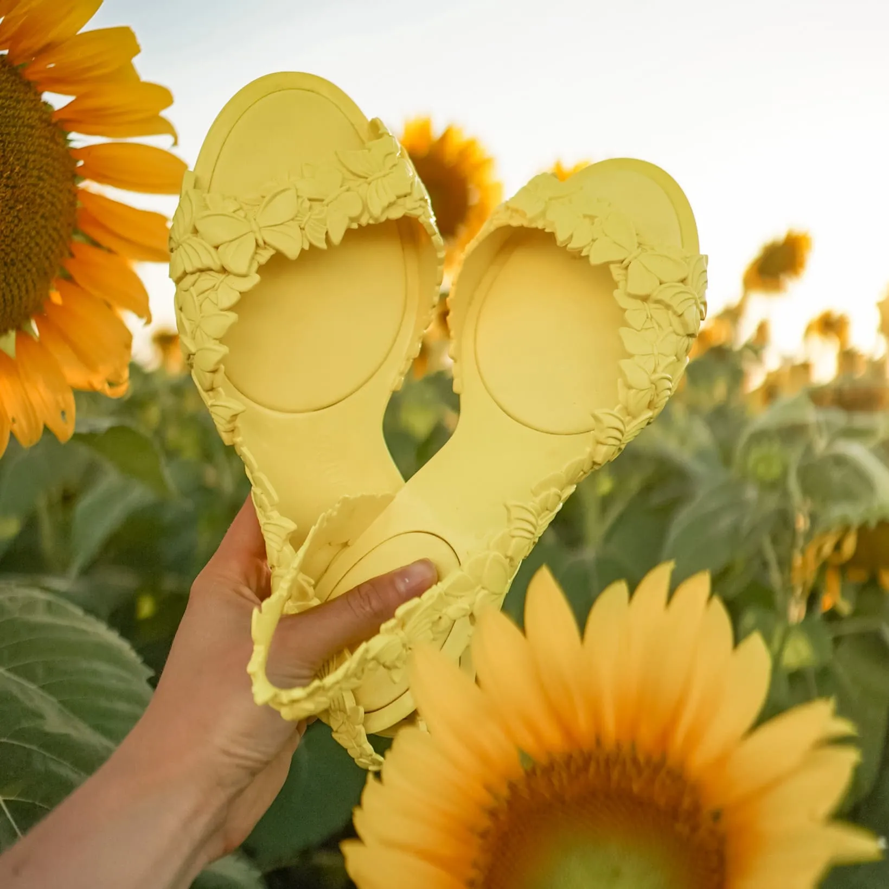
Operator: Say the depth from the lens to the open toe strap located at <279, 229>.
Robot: 465 mm
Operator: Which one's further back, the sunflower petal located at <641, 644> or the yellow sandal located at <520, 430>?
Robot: the yellow sandal
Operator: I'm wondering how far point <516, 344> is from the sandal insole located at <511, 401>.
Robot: 22 mm
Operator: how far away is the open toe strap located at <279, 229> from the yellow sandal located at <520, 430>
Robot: 119 mm
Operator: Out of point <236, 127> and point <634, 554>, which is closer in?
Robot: point <236, 127>
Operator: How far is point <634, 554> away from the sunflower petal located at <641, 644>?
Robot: 264 mm
